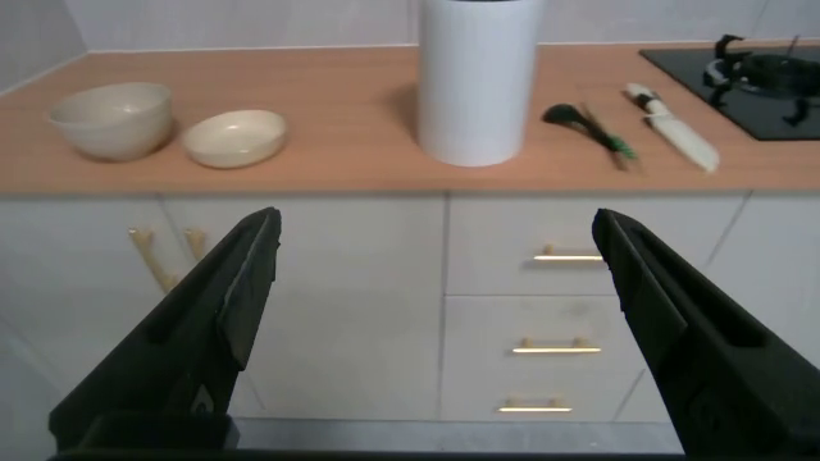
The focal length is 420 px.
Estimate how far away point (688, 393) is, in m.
0.084
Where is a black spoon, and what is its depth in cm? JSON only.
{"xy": [573, 119], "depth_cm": 60.0}
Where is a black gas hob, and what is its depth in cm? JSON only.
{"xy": [756, 83], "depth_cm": 71.1}
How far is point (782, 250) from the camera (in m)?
0.594
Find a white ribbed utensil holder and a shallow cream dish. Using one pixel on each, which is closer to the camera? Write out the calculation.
White ribbed utensil holder: at (477, 77), depth ≈ 45.7 cm
Shallow cream dish: at (236, 137), depth ≈ 60.1 cm
Depths: 45.7 < 60.1
Closer to the camera: white ribbed utensil holder
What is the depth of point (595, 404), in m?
0.918
